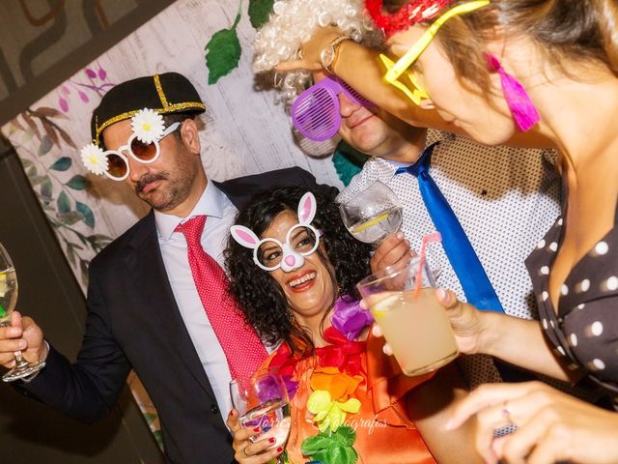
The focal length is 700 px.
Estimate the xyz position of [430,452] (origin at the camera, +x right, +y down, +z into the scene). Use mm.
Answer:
(344, 626, 1987)

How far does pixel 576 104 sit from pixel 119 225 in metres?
2.57

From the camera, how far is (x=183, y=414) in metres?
2.74

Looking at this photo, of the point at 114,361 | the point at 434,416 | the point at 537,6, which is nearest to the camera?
the point at 537,6

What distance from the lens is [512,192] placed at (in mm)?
2094

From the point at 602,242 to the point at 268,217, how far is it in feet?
4.63

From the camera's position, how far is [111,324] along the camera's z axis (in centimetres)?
286

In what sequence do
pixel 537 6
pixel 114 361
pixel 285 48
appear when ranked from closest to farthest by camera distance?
1. pixel 537 6
2. pixel 285 48
3. pixel 114 361

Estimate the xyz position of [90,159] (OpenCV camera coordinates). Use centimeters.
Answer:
(-88, -29, 281)

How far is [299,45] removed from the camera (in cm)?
242

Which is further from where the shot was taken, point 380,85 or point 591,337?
point 380,85

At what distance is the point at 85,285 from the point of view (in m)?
3.59

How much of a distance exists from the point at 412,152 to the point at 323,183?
2.15 ft

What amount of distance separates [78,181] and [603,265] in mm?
2776

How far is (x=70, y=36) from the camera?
3.53 metres

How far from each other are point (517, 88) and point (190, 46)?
201 cm

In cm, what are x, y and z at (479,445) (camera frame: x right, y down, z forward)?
(26, 33, 108)

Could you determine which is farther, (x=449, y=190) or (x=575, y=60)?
(x=449, y=190)

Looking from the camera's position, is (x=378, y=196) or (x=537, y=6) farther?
(x=378, y=196)

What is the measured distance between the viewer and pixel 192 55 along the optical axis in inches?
118

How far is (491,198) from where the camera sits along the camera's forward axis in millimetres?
2129

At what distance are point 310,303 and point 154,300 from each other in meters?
0.77

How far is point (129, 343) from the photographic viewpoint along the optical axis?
282 centimetres
